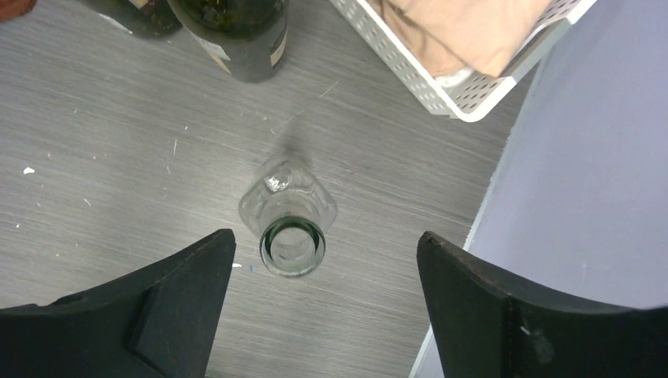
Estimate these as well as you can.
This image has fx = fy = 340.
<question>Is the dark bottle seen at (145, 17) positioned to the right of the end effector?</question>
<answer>No</answer>
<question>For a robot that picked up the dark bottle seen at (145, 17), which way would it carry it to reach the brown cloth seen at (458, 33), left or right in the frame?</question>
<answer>Right</answer>
